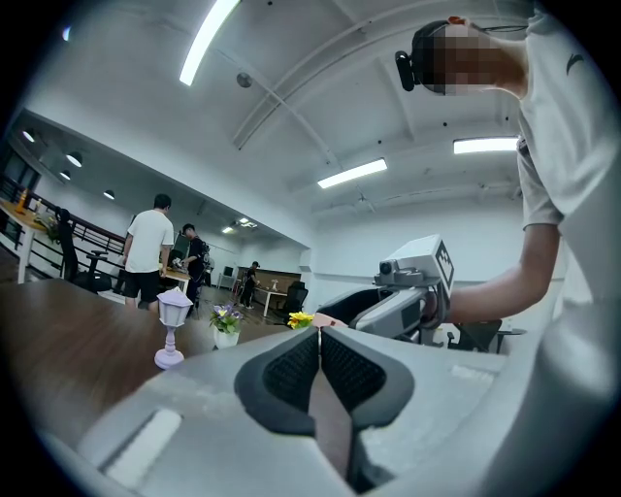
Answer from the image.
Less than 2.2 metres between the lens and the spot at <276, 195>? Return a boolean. False
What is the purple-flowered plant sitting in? A small white pot
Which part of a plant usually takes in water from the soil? The roots
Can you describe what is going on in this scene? A person wearing a head-mounted device is holding a gripper tool at a dark table with a small lamppost-shaped ornament and some flowers on it. Other people are standing around desks in the background of a large room with bright ceiling lights. The black-tipped jaws of another gripper are in the foreground.
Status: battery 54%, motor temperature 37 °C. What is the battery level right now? The battery level is 54%.
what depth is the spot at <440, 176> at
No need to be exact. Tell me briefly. From the lens, the spot at <440, 176> is about 2.0 metres away.
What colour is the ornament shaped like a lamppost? The lamppost ornament is pale purple.
